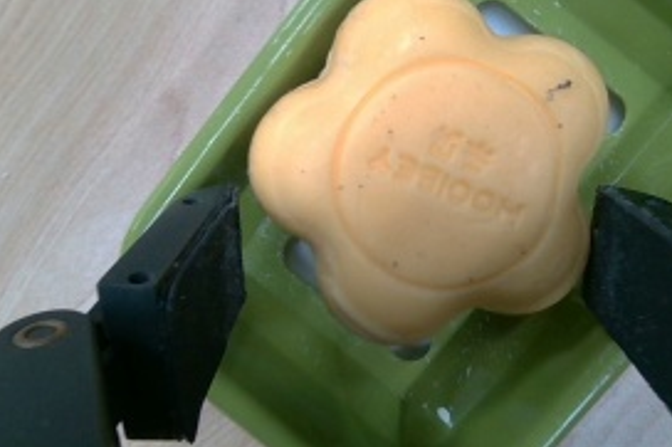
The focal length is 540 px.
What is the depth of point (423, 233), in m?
0.07
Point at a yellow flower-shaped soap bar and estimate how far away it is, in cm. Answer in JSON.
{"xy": [423, 151], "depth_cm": 7.3}
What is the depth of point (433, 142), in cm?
7.3
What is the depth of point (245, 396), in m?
0.11
